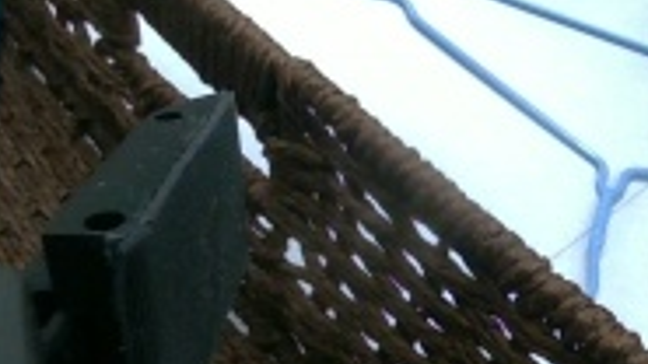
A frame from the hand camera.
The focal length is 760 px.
<question>Is the spot at x=54, y=120 set back farther from the camera than the spot at x=281, y=22? Write 1 for yes and 0 for no.</question>
<answer>0</answer>
<question>What depth would a depth sensor at the camera report for the spot at x=285, y=155?</question>
<answer>201 mm</answer>
<question>Say which is nearer to the lens: the spot at x=26, y=306 or the spot at x=225, y=190.</question>
<answer>the spot at x=26, y=306</answer>
<question>Q: distance between the spot at x=26, y=306 and the spot at x=225, y=190?</question>
<answer>37 mm</answer>
<question>How far would I have to move to get from the spot at x=285, y=36 to the spot at x=54, y=120 in a straight line?</question>
<answer>115 mm</answer>
<question>Report the depth value at the spot at x=285, y=36.</question>
<answer>379 mm</answer>
<question>From where this photo was taken, how far away is the spot at x=639, y=302?</question>
<answer>281 mm</answer>
